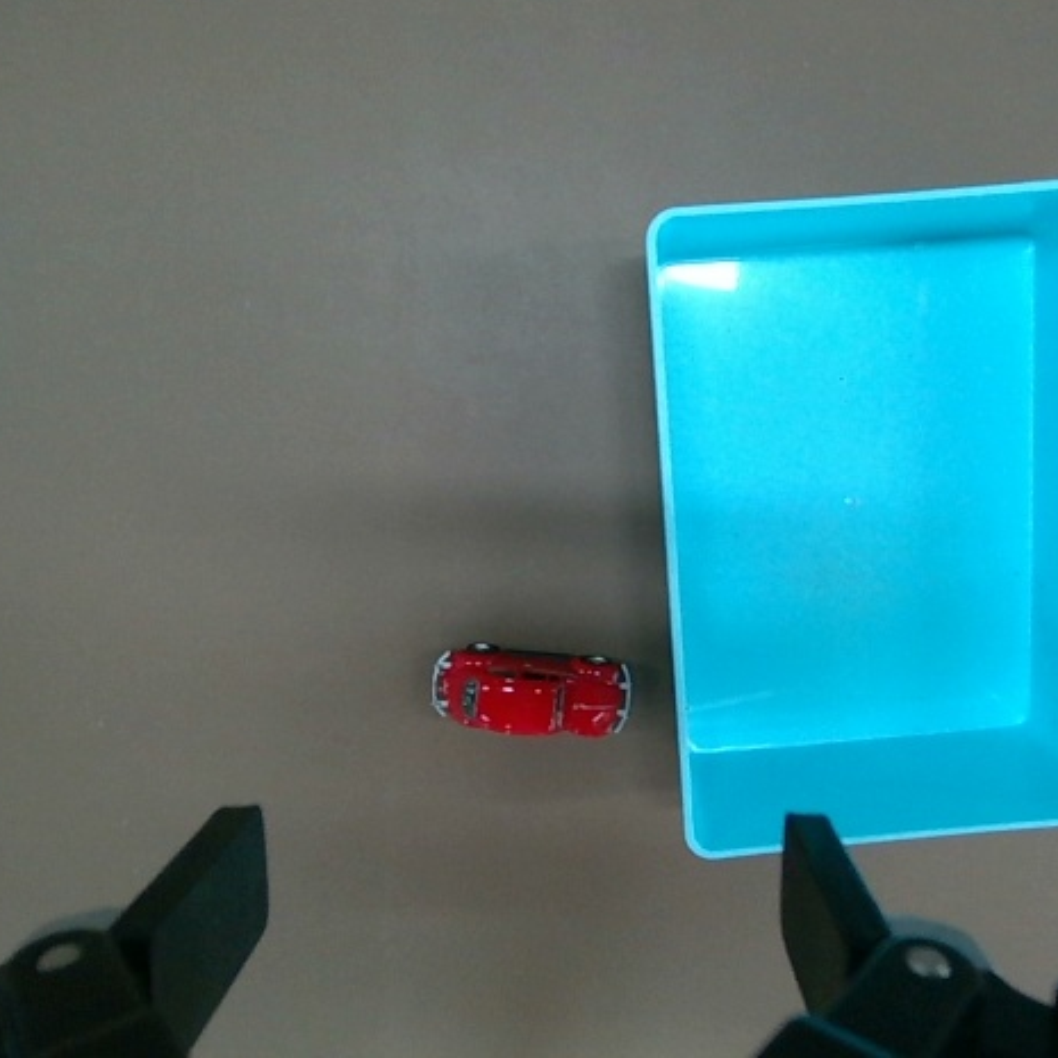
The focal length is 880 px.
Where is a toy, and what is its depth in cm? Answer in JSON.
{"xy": [490, 688], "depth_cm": 49.8}
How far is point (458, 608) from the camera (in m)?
0.53
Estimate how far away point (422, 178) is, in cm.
48.7
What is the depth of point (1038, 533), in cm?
51.2
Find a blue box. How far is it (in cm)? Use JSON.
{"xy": [911, 381], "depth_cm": 50.9}
